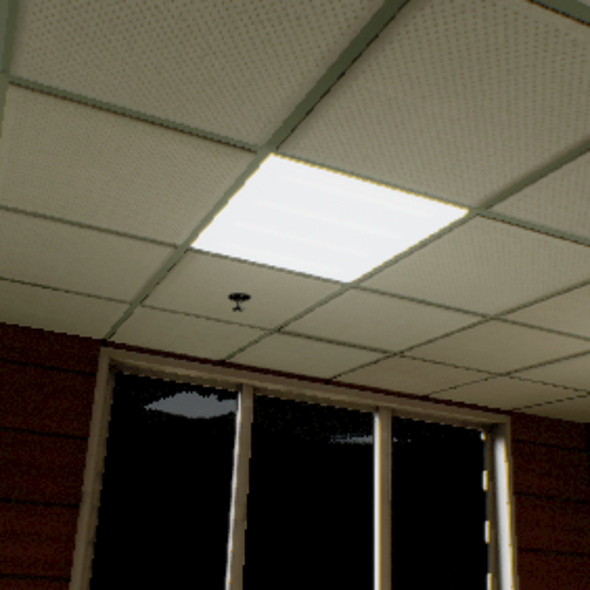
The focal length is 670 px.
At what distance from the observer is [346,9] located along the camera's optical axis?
6.47 feet

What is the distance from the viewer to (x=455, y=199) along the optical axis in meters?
2.97

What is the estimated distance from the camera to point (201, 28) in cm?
202

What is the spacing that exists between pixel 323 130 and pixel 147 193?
0.88 meters

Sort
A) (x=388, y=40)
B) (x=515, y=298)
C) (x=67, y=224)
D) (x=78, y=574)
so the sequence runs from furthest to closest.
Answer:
(x=78, y=574) → (x=515, y=298) → (x=67, y=224) → (x=388, y=40)

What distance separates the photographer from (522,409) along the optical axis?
6.72 meters

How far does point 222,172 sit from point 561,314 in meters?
2.45

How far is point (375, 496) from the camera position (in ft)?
19.8

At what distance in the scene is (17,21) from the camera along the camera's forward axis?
198cm

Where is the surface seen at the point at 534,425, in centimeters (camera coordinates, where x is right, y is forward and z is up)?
(230, 694, -132)

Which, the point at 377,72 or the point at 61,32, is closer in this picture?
the point at 61,32

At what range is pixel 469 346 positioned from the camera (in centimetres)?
489

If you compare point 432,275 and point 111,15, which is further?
point 432,275

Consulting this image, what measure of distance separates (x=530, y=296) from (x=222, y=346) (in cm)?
223

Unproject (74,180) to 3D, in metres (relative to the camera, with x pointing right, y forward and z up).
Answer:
(-0.97, 2.84, 0.49)

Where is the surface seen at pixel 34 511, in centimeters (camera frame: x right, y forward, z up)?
(-188, 449, -156)

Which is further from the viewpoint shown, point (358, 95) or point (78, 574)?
point (78, 574)

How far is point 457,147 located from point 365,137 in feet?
1.13

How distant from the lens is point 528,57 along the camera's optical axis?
217 centimetres

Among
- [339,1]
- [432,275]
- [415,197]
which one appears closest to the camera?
[339,1]

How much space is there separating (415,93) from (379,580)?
15.3 feet

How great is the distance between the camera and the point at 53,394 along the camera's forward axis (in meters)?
4.81

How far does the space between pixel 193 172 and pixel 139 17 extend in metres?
0.86
